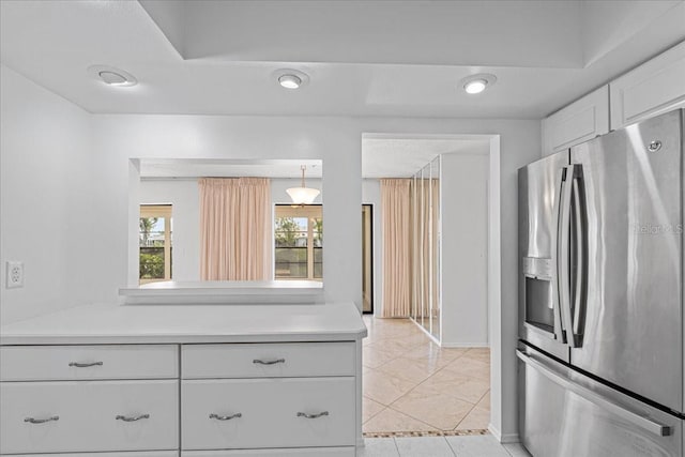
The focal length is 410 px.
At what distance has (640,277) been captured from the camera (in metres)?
1.55

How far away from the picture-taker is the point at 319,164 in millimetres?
2508

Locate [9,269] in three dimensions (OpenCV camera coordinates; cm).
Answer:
(-148, 18, 182)

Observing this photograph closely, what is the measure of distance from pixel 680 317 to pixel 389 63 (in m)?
1.42

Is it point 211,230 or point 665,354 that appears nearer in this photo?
point 665,354

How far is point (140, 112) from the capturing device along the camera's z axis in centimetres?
238

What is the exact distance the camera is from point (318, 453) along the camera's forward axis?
169 cm

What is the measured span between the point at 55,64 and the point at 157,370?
1356 millimetres

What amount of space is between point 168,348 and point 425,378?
2815mm

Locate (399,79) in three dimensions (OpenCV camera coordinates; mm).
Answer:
(265, -689, 1899)

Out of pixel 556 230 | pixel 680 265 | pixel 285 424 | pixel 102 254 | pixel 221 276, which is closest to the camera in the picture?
pixel 680 265

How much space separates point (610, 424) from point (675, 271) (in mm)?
695

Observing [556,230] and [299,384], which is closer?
[299,384]

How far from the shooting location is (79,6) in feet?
4.25

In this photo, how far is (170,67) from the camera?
1753 mm

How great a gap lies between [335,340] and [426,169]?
4428 mm

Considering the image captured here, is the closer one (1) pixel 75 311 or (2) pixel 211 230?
(1) pixel 75 311

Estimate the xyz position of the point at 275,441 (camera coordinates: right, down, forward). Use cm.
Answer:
(-27, 87, 167)

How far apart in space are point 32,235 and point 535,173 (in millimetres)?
2587

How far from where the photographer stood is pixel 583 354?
1.85 meters

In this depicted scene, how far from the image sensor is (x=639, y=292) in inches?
61.3

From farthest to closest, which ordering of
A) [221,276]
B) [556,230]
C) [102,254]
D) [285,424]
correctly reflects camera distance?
[221,276]
[102,254]
[556,230]
[285,424]

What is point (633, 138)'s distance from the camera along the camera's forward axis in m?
1.58
